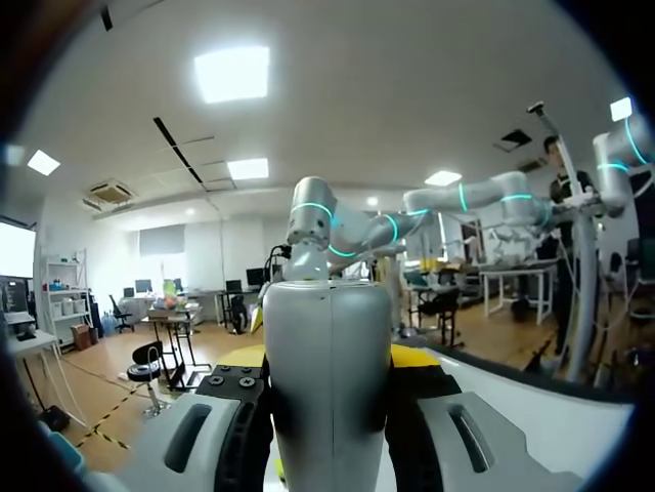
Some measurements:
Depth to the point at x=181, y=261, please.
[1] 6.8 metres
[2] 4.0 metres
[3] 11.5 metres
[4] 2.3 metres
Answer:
2
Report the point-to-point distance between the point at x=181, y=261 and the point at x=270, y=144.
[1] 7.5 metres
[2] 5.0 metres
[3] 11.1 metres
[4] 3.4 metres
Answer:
4
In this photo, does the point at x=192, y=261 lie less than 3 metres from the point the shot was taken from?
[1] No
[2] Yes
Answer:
1
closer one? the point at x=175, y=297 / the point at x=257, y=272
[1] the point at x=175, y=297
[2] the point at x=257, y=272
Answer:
1
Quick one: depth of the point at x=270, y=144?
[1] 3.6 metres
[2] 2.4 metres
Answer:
2
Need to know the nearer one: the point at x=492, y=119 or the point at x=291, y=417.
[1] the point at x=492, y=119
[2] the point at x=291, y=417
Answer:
2
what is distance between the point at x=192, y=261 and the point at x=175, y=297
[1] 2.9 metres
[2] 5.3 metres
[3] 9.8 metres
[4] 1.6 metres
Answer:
1
